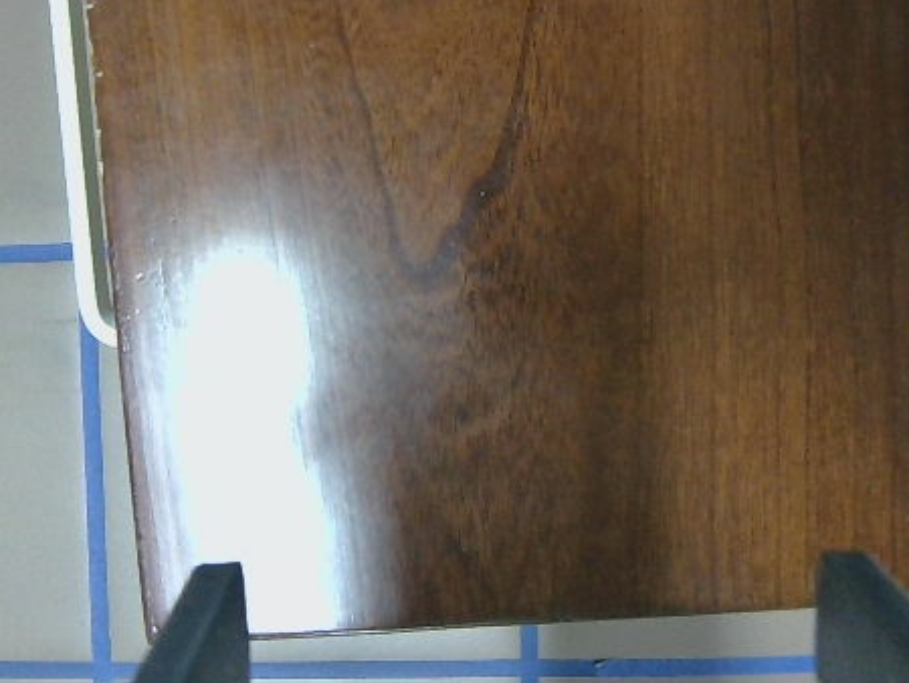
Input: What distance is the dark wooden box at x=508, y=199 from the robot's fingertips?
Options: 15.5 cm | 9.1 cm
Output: 15.5 cm
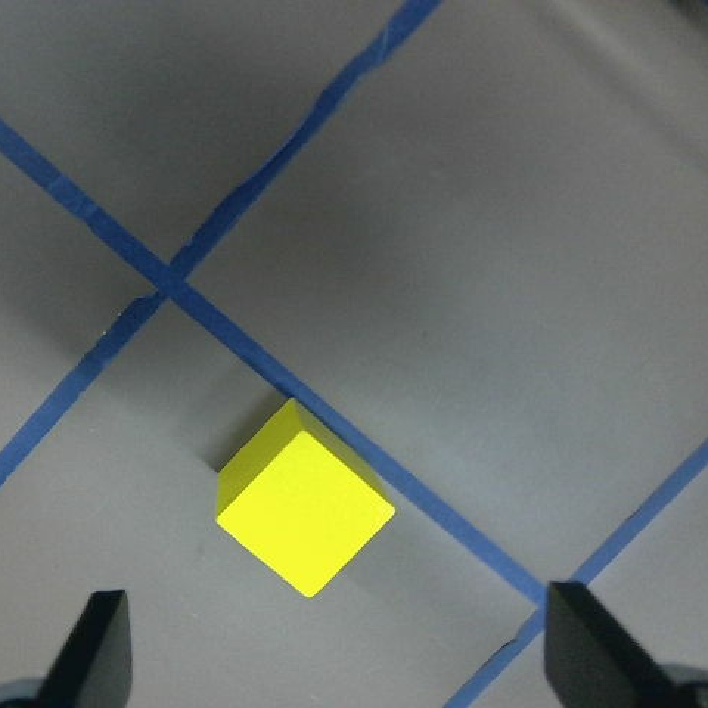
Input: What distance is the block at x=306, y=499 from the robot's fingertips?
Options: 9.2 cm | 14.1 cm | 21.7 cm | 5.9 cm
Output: 9.2 cm
